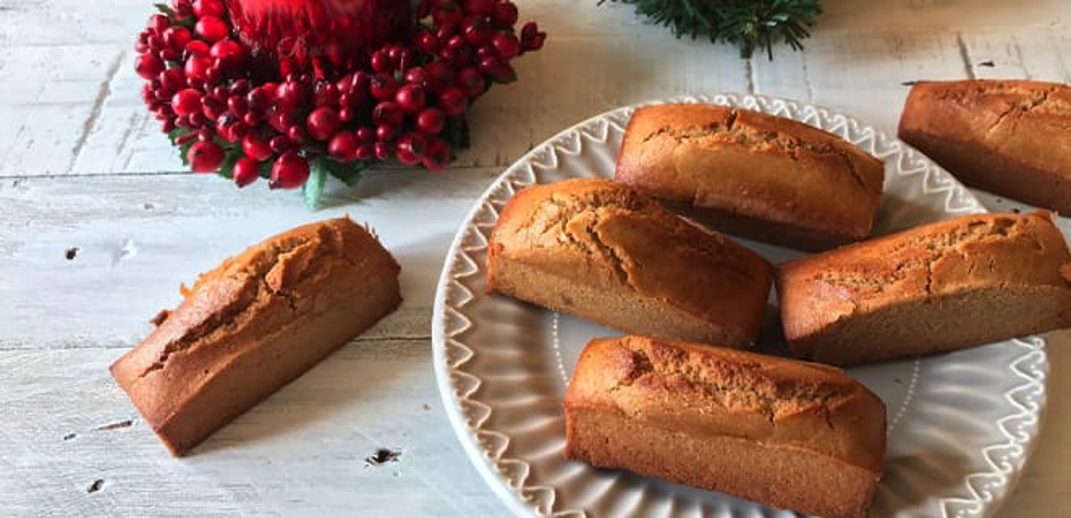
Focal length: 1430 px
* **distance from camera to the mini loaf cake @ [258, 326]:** 41.2 centimetres.
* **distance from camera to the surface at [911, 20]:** 54.2 centimetres.
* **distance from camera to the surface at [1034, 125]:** 44.8 centimetres.
